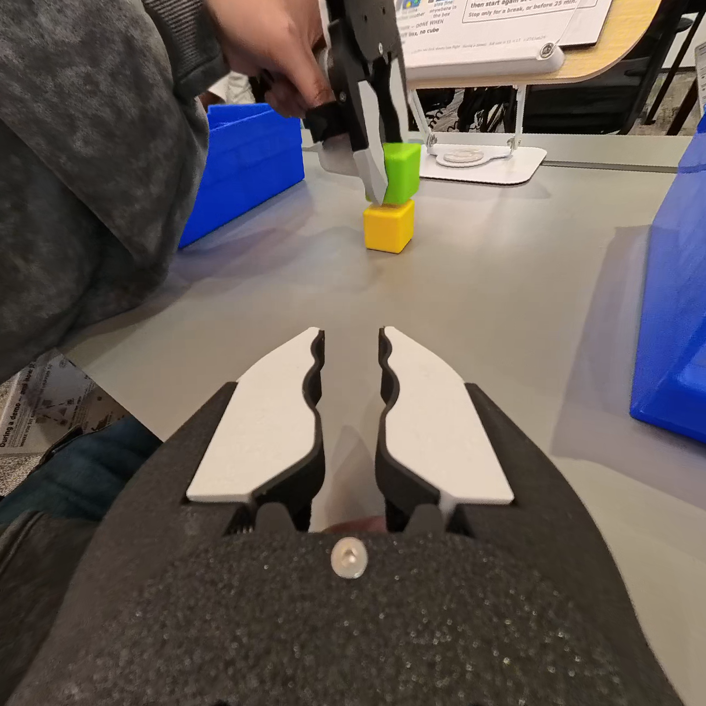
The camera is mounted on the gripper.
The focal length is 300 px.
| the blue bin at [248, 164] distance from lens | 16.2 inches |
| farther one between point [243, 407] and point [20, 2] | point [20, 2] |
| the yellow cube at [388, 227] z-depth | 11.7 inches |
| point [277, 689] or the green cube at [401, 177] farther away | the green cube at [401, 177] |
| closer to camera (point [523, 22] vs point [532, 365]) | point [532, 365] |
